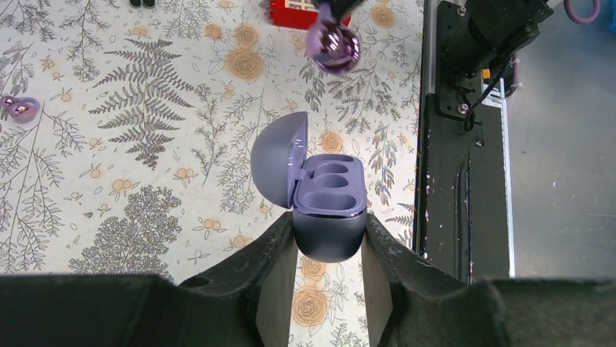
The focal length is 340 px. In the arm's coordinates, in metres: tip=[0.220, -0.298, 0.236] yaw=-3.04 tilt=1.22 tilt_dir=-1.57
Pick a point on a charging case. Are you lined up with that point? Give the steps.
Charging case: pixel (329, 209)
Going straight down, the gripper lands at: (328, 220)
Offset right in the picture ≈ -0.006 m
Offset up in the picture ≈ -0.002 m
Picture right, in the arm's axes = (cos(yaw), sin(yaw)) = (cos(-3.04), sin(-3.04)) = (-0.995, -0.101)
Picture up, in the arm's axes = (-sin(yaw), cos(yaw)) = (0.101, -0.995)
Move = offset right × picture right + offset up × picture up = -0.006 × (-0.995, -0.101) + (-0.002) × (0.101, -0.995) = (0.006, 0.003) m
Target = tip + move = (0.220, -0.298) + (0.006, 0.003) = (0.226, -0.295) m
Distance to move = √(0.006² + 0.003²) = 0.007 m
Lined up (within 0.02 m)? 0.007 < 0.02, so yes
